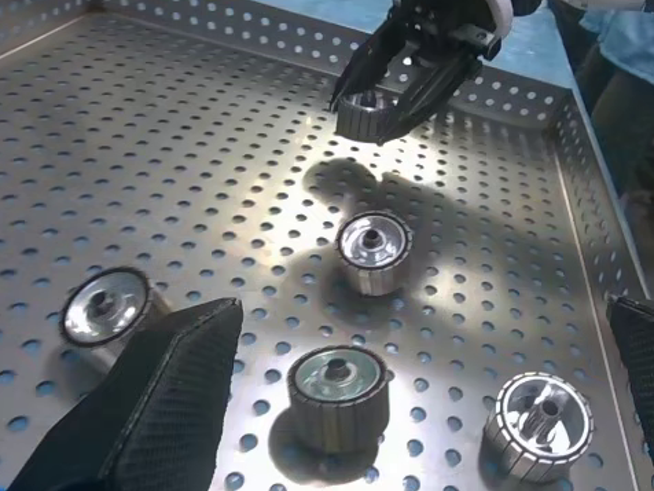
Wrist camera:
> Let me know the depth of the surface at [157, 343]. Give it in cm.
7.9
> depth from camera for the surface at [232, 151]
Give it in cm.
33.1
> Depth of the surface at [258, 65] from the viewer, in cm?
43.4
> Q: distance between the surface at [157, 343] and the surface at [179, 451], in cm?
1.6
